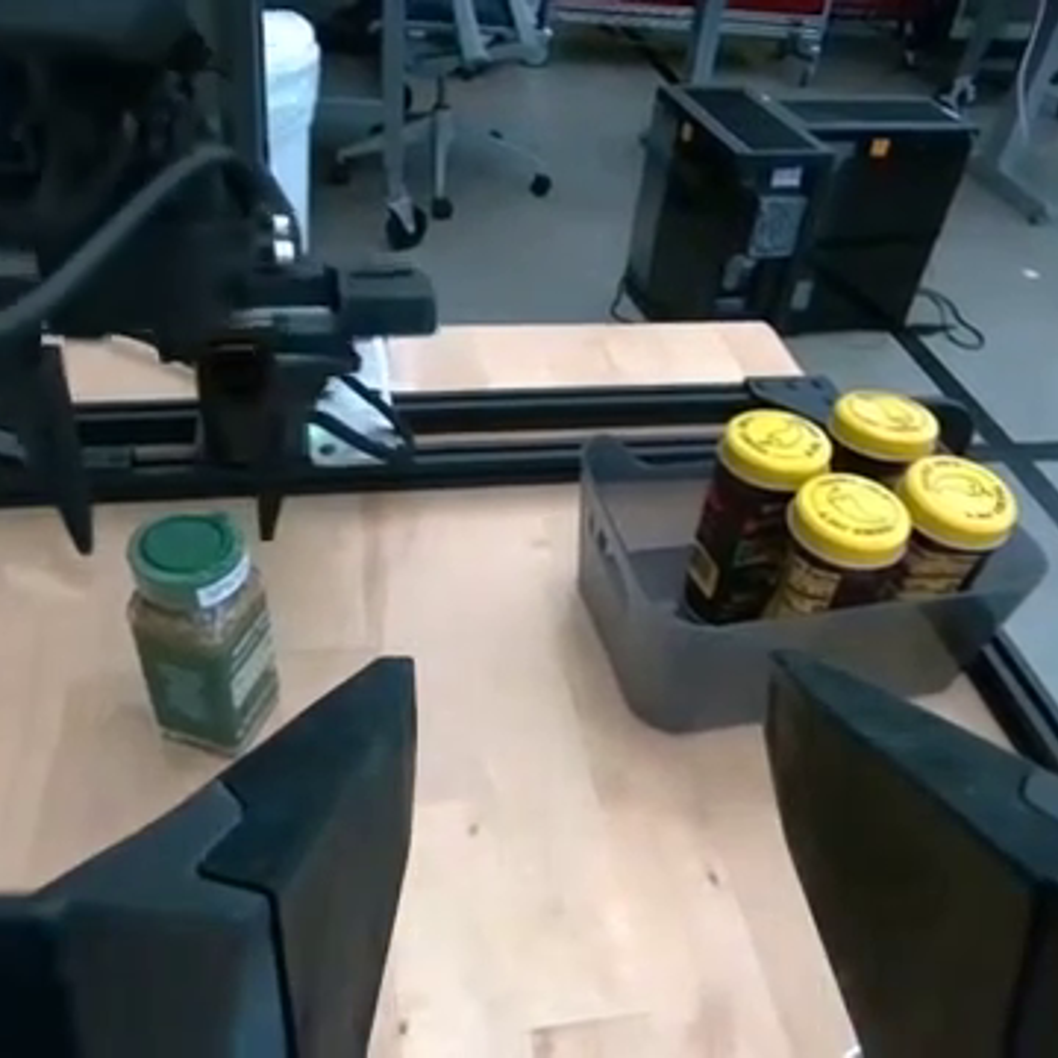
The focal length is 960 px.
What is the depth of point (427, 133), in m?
2.939
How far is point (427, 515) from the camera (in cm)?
55.5
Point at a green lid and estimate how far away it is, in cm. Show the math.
Pixel: (183, 548)
Edges: (130, 559), (242, 559)
Apparent span = 242 - 130 = 112 px
Real span ≈ 4.2 cm
Distance = focal length * real span / apparent span = 960 * 4.2 / 112 = 36.0 cm
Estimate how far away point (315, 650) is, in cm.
47.2
